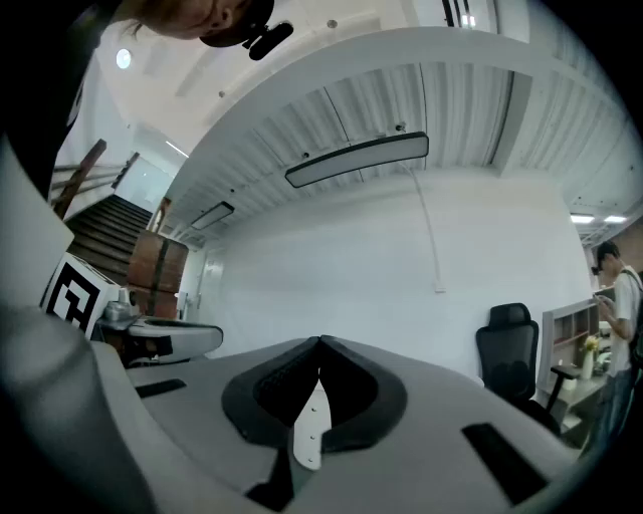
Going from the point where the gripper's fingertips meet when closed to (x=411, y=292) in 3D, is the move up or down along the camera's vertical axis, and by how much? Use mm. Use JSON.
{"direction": "down", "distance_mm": 234}

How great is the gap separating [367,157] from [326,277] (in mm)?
1151

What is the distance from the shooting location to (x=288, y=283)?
1.695 m

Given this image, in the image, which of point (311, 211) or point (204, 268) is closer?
point (311, 211)

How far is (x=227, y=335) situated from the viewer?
1.874m

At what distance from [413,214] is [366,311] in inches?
40.84

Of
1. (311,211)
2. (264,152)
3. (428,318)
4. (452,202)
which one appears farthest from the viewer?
(311,211)

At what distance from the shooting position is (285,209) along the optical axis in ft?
7.267

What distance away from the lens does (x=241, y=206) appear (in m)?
2.335

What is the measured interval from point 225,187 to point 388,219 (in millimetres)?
2227

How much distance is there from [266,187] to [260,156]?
512mm

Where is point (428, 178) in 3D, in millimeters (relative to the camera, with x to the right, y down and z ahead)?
(1195, -890, 1364)

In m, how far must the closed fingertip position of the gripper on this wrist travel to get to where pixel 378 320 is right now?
1.243

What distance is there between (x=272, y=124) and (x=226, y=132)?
1.422 feet

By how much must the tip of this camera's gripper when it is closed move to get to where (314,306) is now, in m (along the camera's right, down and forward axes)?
(-0.058, 0.435, 1.346)

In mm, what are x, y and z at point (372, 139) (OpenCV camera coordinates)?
(499, -1170, 1219)

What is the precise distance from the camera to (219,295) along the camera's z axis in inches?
89.38

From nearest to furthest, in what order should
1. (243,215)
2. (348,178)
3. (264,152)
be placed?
1. (264,152)
2. (348,178)
3. (243,215)

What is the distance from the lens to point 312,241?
1752mm

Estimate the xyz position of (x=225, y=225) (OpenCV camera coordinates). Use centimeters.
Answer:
(-211.1, -71.1, 295.8)

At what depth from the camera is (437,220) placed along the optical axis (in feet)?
3.910

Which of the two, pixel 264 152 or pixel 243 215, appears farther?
pixel 243 215

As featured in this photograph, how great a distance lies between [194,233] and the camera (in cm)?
294.3

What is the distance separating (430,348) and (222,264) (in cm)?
320.6

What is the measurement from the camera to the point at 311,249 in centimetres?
171.8

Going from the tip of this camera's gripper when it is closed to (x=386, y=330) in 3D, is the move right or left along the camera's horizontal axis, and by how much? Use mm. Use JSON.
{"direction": "right", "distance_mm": 530}

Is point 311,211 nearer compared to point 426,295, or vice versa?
point 426,295
